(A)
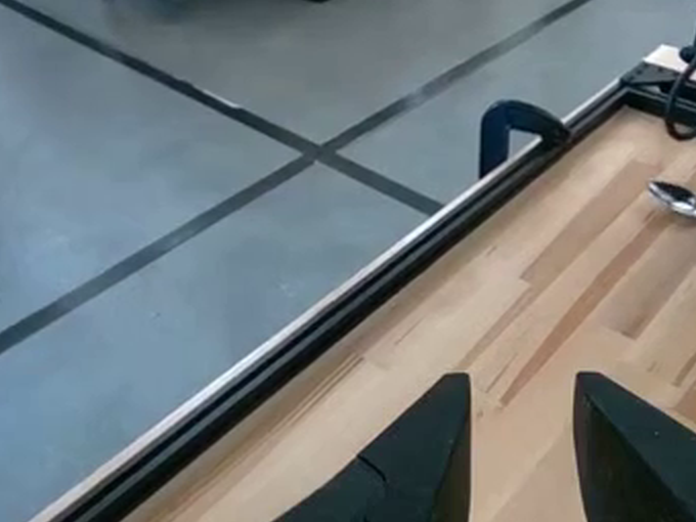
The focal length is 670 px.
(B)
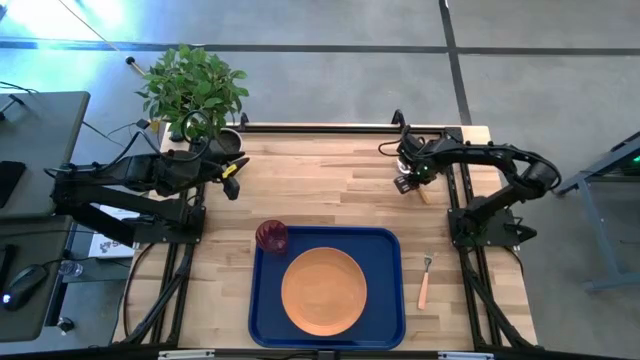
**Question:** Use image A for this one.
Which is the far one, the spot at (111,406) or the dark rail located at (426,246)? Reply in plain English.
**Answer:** Comparing how far the spot at (111,406) and the dark rail located at (426,246) are from the camera, the farther is the spot at (111,406).

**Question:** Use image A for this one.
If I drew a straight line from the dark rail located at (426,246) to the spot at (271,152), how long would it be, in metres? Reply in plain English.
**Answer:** distance from the dark rail located at (426,246) to the spot at (271,152) is roughly 1.99 m

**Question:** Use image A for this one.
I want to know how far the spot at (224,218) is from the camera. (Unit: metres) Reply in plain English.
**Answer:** Judging by eye, the spot at (224,218) is 2.23 m from the camera.

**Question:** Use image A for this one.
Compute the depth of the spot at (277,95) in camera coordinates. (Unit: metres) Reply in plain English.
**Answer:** The spot at (277,95) appears at a camera distance of 2.86 m.

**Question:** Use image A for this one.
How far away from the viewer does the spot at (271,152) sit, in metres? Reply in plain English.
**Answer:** The distance from the camera to the spot at (271,152) is 2.51 m.

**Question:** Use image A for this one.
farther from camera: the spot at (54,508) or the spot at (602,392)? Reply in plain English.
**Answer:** In terms of distance to the camera, between the spot at (54,508) and the spot at (602,392) the larger belongs to the spot at (54,508).

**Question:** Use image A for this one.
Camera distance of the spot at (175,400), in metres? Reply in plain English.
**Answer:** The spot at (175,400) appears at a camera distance of 1.67 m.

